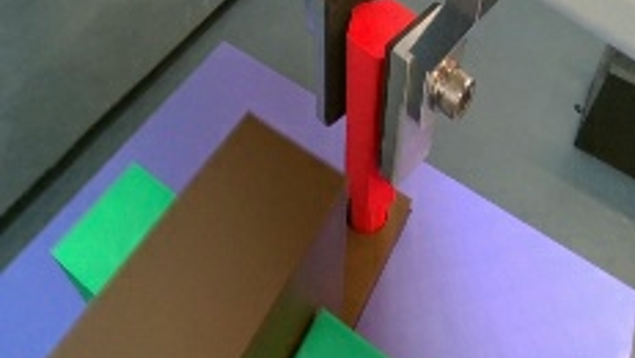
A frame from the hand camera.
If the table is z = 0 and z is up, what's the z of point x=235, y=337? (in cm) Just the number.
7.8

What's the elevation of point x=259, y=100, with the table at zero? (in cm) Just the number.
0.0

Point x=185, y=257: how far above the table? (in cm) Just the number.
7.9

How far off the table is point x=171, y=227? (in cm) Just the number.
7.9

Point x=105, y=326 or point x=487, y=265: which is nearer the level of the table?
point x=487, y=265

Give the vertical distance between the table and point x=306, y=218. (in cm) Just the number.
7.8

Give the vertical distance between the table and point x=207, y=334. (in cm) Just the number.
7.8

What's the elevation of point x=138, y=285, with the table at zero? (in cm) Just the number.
7.9

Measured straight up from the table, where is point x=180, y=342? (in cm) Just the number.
7.9

